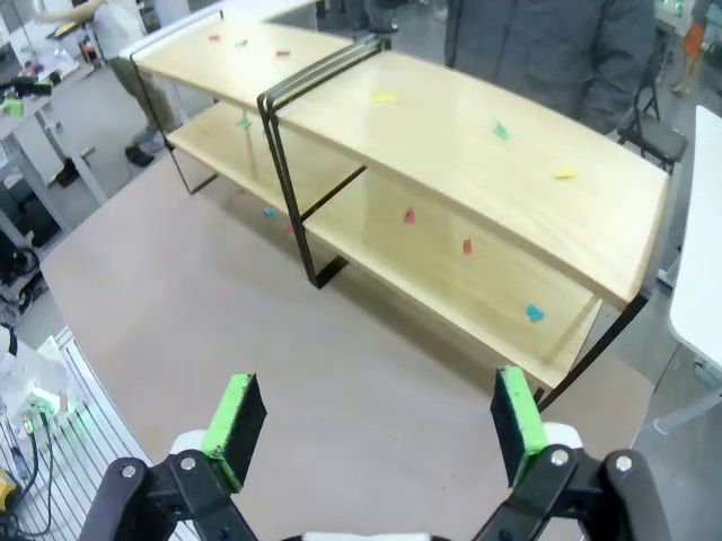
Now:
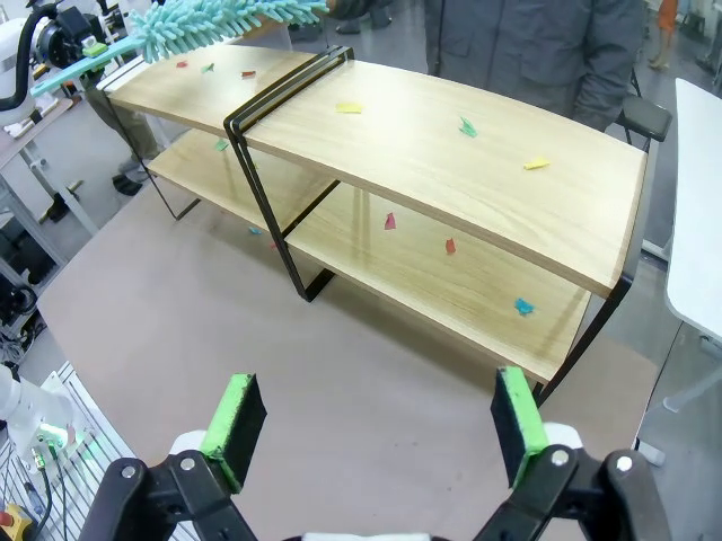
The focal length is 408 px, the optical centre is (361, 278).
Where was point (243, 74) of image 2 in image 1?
[277, 53]
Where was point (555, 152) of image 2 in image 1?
[583, 164]
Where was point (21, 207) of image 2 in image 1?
[32, 169]
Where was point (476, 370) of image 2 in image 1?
[480, 372]
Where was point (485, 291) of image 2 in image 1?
[499, 294]
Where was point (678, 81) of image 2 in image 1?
[698, 109]
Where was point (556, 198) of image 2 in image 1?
[582, 209]
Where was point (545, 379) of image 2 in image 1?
[549, 386]
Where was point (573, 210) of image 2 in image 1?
[598, 222]
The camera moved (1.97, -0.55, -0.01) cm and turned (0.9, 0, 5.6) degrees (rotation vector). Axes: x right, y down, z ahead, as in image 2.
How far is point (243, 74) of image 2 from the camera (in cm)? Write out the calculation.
Match in image 1: (277, 53)
Lens distortion: too large to triangulate
Depth ≈ 51.8 cm
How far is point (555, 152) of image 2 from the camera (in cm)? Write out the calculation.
Match in image 1: (583, 164)
Lens distortion: too large to triangulate
Depth ≈ 35.6 cm
